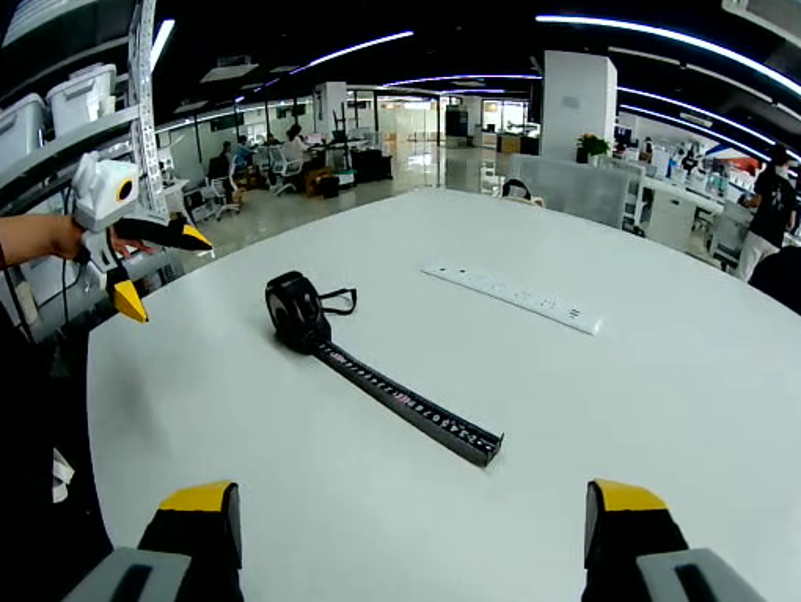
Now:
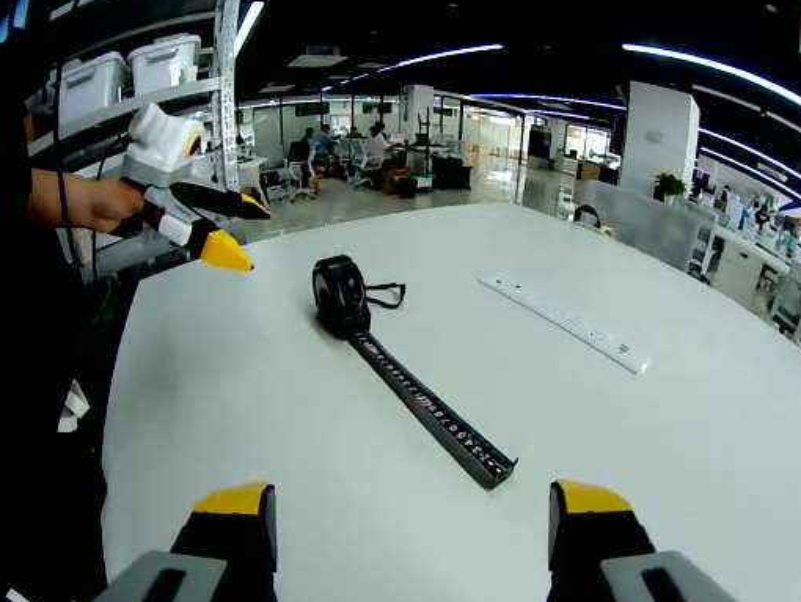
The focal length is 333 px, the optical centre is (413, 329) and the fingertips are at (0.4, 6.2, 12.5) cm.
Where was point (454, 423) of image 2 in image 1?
[436, 413]
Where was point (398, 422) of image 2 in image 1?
[377, 421]
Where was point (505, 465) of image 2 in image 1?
[493, 441]
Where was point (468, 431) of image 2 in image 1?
[451, 418]
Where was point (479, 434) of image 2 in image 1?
[462, 419]
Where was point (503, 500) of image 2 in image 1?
[497, 475]
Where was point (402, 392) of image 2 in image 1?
[378, 393]
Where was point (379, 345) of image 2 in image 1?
[345, 353]
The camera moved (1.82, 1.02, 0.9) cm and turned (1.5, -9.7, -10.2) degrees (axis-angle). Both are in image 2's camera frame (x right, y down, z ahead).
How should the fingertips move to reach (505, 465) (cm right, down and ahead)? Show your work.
Match in image 1: (493, 441)
Lens distortion: too large to triangulate
Estimated depth: about 23.5 cm
Right of the camera: about 7.1 cm
Down from the camera: about 10.5 cm
Offset = (right, down, depth) - fingertips = (7.1, 10.5, 23.5) - (0.4, 6.2, 12.5) = (6.7, 4.3, 11.0) cm
Is that point where the fingertips would close? no
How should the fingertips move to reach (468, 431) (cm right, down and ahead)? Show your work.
Match in image 1: (451, 418)
Lens distortion: too large to triangulate
Estimated depth: about 26.8 cm
Right of the camera: about 4.7 cm
Down from the camera: about 8.6 cm
Offset = (right, down, depth) - fingertips = (4.7, 8.6, 26.8) - (0.4, 6.2, 12.5) = (4.3, 2.4, 14.3) cm
Is that point where the fingertips would close? no
